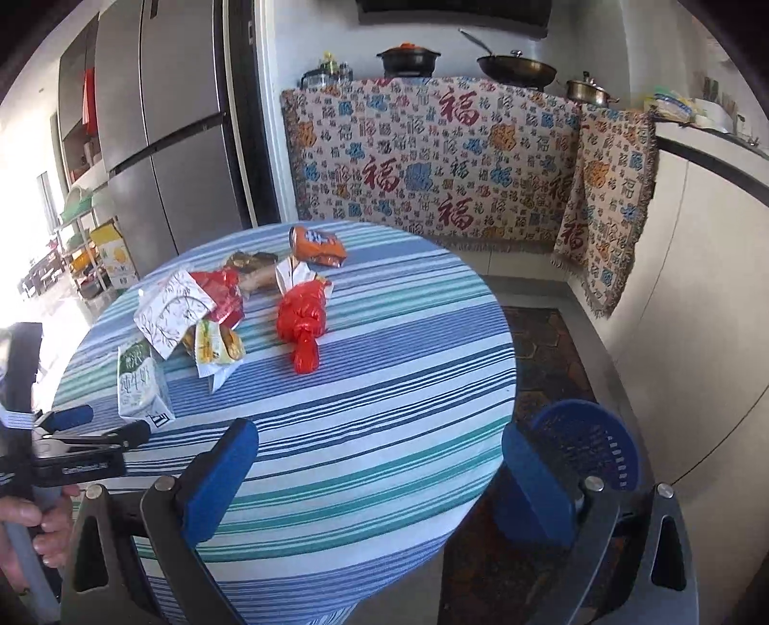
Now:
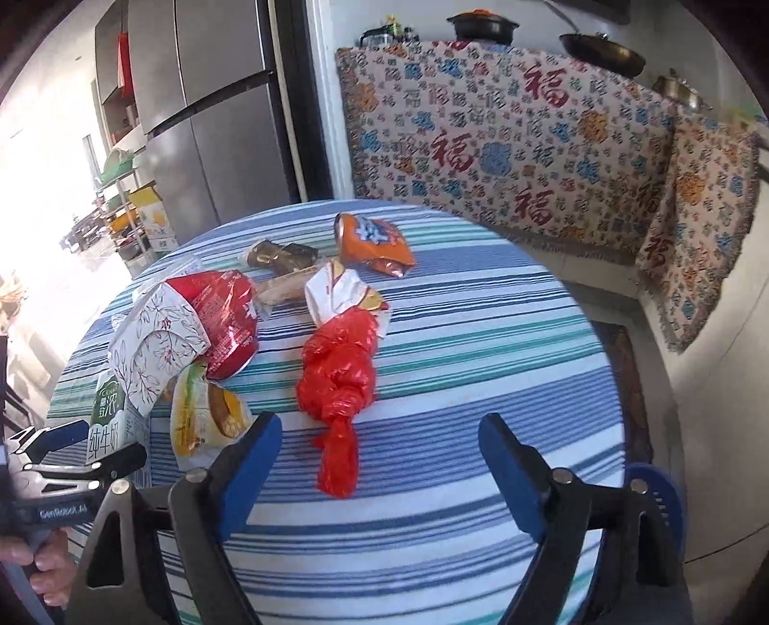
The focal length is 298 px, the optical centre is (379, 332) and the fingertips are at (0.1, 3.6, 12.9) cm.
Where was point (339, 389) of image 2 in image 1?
[303, 318]
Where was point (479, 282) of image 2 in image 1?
[396, 264]
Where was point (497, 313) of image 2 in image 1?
[409, 279]
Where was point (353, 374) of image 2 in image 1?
[311, 312]
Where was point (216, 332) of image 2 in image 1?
[218, 300]
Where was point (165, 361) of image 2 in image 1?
[183, 317]
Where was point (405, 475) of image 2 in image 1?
[350, 368]
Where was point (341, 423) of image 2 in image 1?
[305, 334]
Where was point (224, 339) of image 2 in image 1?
[223, 305]
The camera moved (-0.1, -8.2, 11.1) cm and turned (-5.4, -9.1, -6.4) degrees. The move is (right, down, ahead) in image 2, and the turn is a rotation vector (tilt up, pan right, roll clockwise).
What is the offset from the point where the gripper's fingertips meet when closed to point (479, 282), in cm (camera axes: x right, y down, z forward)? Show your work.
Same point in image 1: (396, 264)
Lens distortion: small
Corrected for the turn = (396, 264) rotated by (5.4, 9.1, 6.4) degrees = (455, 237)
Disparity in y = 237 - 282 = -45 px
Pixels from centre = 237 - 332 = -95 px
Depth = (focal length × move down - pixels from centre × move ahead) / disparity = (298 × (-8.2) - (-95) × 11.1) / (-45) = (-2443.6 - (-1054.5)) / (-45) = -1389.1 / (-45) = 30.9 cm
Right of the camera ≈ 11.0 cm
Down from the camera ≈ -5.4 cm
Offset = (right, down, depth) - fingertips = (11.0, -5.4, 30.9) - (0.1, 3.6, 12.9) = (10.9, -9.0, 18.0) cm
Would the fingertips close on that exact spot? no
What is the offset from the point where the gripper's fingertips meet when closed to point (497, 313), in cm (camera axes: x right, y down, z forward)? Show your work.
Same point in image 1: (409, 279)
Lens distortion: small
Corrected for the turn = (409, 279) rotated by (5.4, 9.1, 6.4) degrees = (467, 254)
Disparity in y = 254 - 313 = -59 px
Pixels from centre = 254 - 332 = -78 px
Depth = (focal length × move down - pixels from centre × move ahead) / disparity = (298 × (-8.2) - (-78) × 11.1) / (-59) = (-2443.6 - (-865.8)) / (-59) = -1577.8 / (-59) = 26.7 cm
Right of the camera ≈ 11.2 cm
Down from the camera ≈ -1.8 cm
Offset = (right, down, depth) - fingertips = (11.2, -1.8, 26.7) - (0.1, 3.6, 12.9) = (11.1, -5.4, 13.8) cm
Would the fingertips close on that exact spot? no
